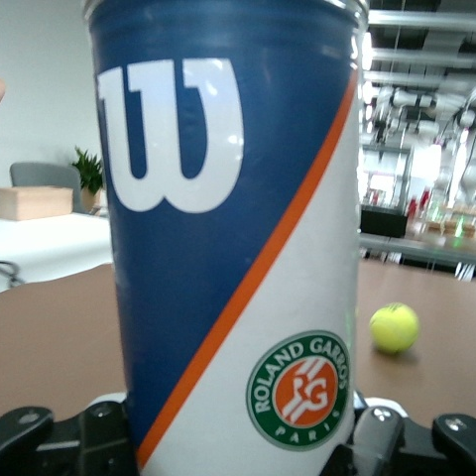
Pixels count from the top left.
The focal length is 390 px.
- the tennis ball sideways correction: Right 0.173 meters
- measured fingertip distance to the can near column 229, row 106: 0.129 meters
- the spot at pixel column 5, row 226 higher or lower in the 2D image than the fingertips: Higher
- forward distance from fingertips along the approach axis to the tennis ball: 0.363 meters
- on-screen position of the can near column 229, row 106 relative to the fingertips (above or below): Above
